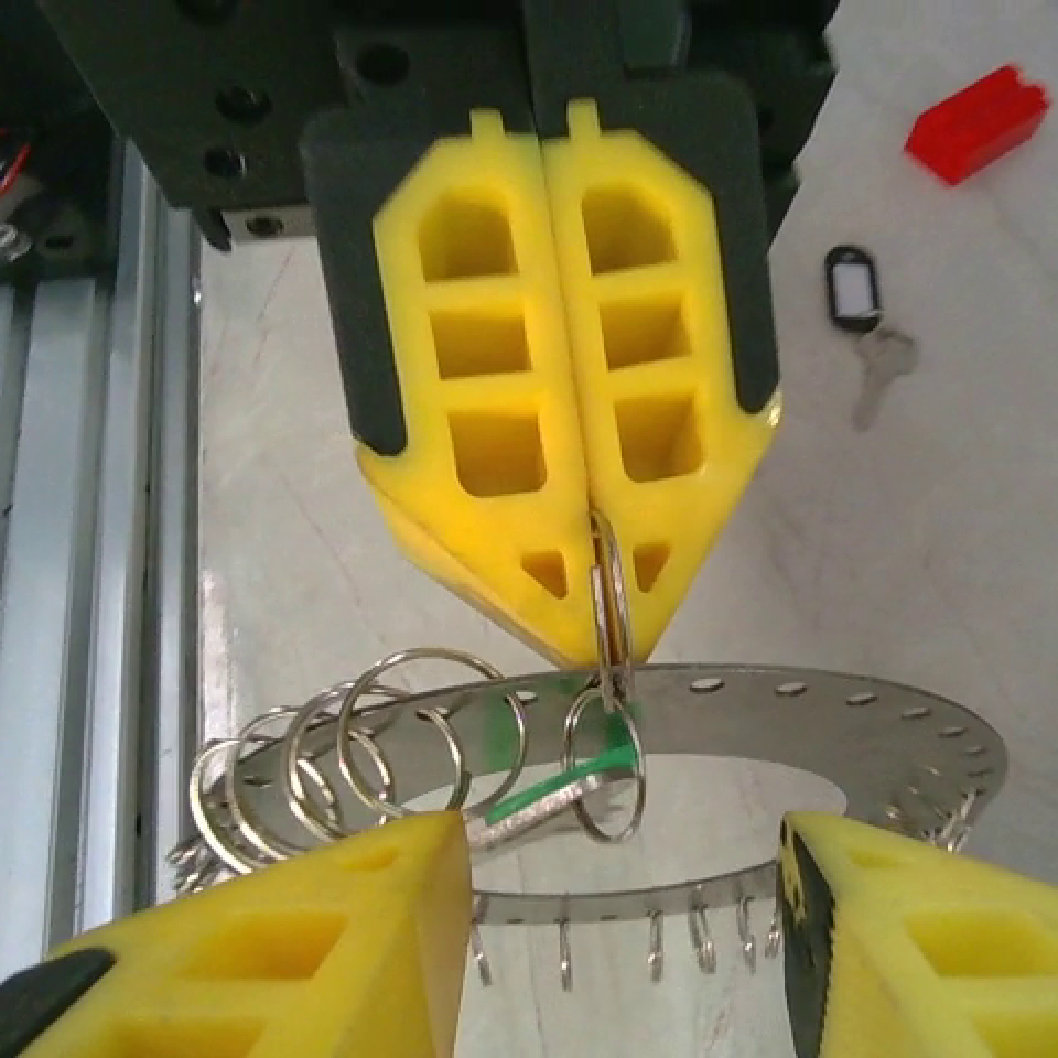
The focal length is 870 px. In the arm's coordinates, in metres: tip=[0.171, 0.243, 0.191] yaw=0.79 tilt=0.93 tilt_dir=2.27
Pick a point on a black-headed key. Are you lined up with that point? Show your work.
Black-headed key: pixel (858, 309)
Where the gripper would land, going straight down: (552, 929)
Offset right in the image ≈ 0.121 m
Offset up in the image ≈ 0.235 m
Image right, in the arm's axes = (cos(yaw), sin(yaw)) = (cos(0.79), sin(0.79)) = (0.704, 0.710)
Image up, in the arm's axes = (-sin(yaw), cos(yaw)) = (-0.710, 0.704)
Move = offset right × image right + offset up × image up = 0.121 × (0.704, 0.710) + 0.235 × (-0.710, 0.704) = (-0.082, 0.251) m
Target = tip + move = (0.171, 0.243) + (-0.082, 0.251) = (0.089, 0.494) m
Length of the move = √((-0.082)² + 0.251²) = 0.264 m
Lined up (within 0.02 m)? 0.264 ≥ 0.02, so no
